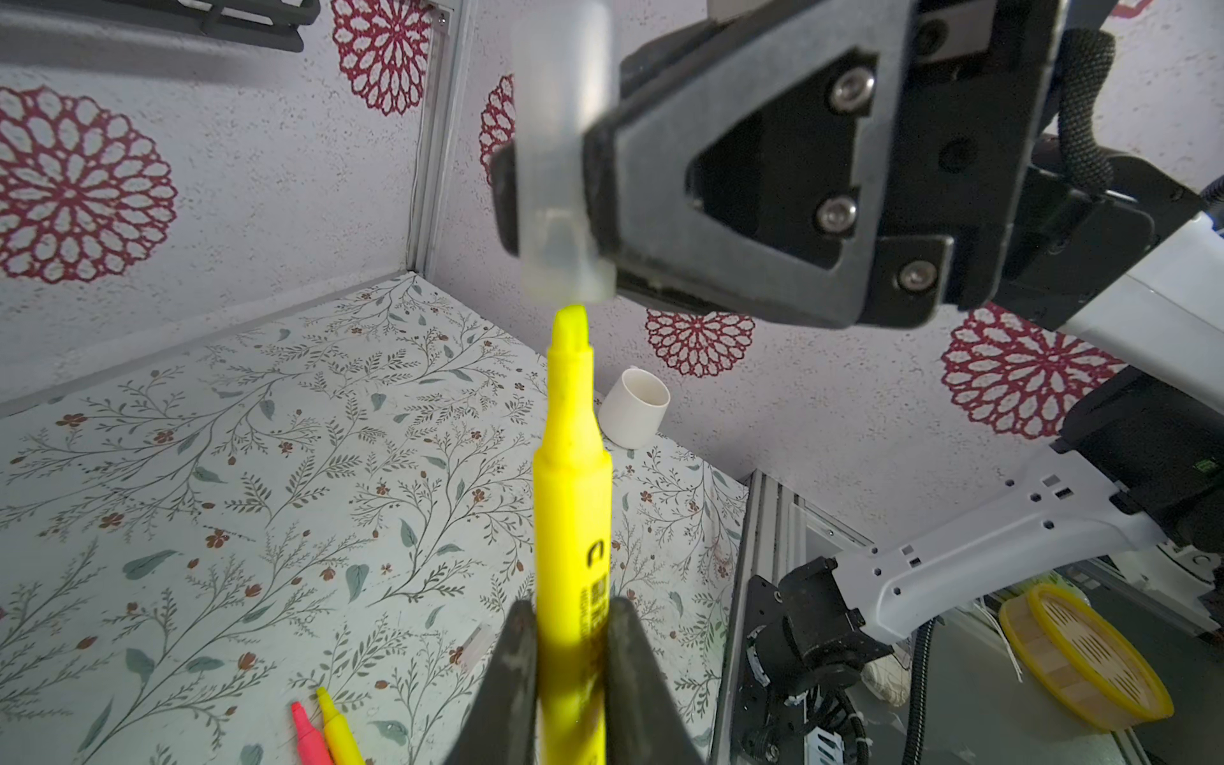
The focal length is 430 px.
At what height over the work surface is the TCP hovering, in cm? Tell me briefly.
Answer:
The tips are 33.9 cm up.
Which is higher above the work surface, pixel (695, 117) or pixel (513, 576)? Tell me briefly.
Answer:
It's pixel (695, 117).
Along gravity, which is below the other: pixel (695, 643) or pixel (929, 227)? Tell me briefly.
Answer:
It's pixel (695, 643).
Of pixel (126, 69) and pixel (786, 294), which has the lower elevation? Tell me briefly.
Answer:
Pixel (126, 69) is lower.
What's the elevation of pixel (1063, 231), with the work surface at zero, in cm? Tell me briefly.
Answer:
Its height is 43.9 cm.
